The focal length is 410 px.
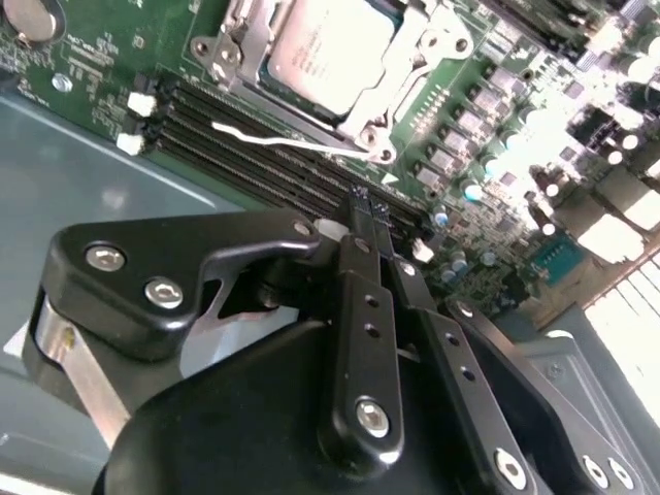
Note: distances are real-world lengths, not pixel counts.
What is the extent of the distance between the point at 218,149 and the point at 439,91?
0.347ft

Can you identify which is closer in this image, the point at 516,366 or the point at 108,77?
the point at 516,366

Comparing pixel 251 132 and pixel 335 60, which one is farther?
pixel 251 132

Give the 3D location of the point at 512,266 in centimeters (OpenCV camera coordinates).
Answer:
(10.3, 1.2, 22.8)

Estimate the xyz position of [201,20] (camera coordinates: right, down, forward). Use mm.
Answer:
(-53, -94, 168)

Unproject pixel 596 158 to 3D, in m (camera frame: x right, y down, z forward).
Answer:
(0.126, -0.041, 0.190)

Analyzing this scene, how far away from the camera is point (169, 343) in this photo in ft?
0.229

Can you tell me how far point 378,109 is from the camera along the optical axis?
0.179 meters

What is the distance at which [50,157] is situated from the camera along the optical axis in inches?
6.90

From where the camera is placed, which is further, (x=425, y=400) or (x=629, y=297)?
(x=629, y=297)

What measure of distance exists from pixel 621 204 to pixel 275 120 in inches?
6.27

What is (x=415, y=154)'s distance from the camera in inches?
7.66

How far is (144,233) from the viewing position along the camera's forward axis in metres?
0.082

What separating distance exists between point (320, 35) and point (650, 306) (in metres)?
0.176

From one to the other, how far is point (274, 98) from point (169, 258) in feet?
0.403

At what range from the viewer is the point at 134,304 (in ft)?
0.218

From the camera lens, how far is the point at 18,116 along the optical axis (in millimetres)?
183

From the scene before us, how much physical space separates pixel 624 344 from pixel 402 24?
16.1cm

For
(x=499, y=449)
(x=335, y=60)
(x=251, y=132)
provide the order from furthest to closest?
1. (x=251, y=132)
2. (x=335, y=60)
3. (x=499, y=449)

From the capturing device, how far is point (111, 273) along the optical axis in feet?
0.229

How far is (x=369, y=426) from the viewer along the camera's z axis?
0.061 m

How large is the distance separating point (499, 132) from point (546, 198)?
45 millimetres

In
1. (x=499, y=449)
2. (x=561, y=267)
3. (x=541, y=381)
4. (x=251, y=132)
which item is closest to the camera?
(x=499, y=449)
